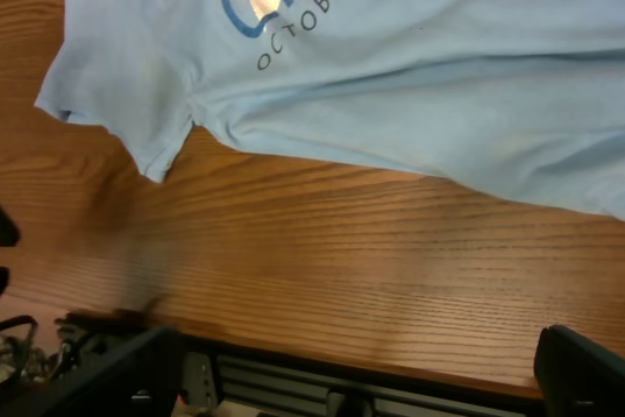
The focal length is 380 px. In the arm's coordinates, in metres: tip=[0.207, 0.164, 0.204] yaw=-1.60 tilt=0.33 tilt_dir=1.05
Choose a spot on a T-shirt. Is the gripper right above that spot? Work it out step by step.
T-shirt: at (553, 100)
Where the gripper would land: (443, 180)
Offset right in the picture ≈ 0.067 m
Offset up in the picture ≈ 0.060 m
Picture right, in the arm's axes = (cos(yaw), sin(yaw)) = (cos(-1.60), sin(-1.60)) = (-0.029, -1.000)
Picture up, in the arm's axes = (-sin(yaw), cos(yaw)) = (1.000, -0.029)
Move = offset right * picture right + offset up * picture up = 0.067 * (-0.029, -1.000) + 0.060 * (1.000, -0.029) = (0.058, -0.069) m
New position = tip + move = (0.207, 0.164) + (0.058, -0.069) = (0.265, 0.095) m
Distance to move = sqrt(0.058^2 + (-0.069)^2) = 0.090 m
Lined up (within 0.02 m)? 0.090 >= 0.02, so no
